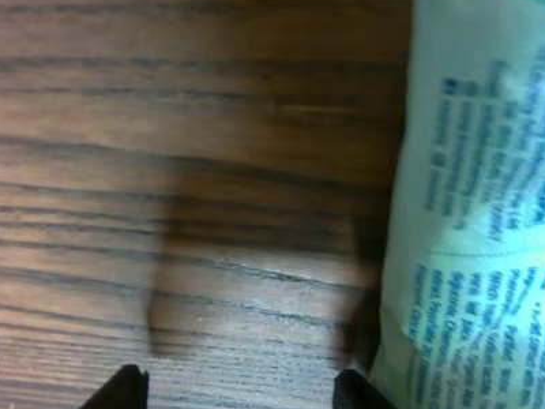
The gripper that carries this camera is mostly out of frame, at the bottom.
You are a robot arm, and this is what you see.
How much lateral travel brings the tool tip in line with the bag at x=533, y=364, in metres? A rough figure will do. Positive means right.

0.04

